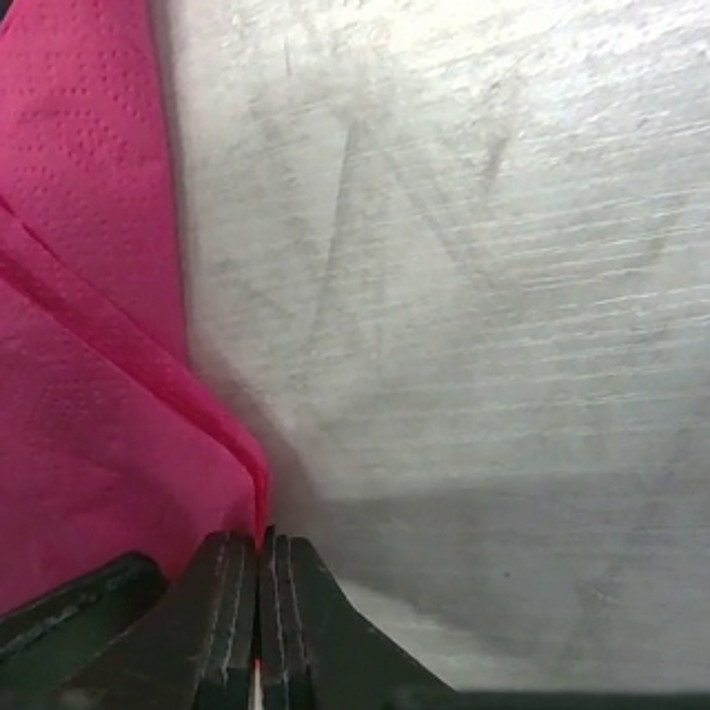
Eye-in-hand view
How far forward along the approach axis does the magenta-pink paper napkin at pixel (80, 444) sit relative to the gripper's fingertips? 1.5 cm
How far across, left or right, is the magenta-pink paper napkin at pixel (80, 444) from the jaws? left: 2.9 cm
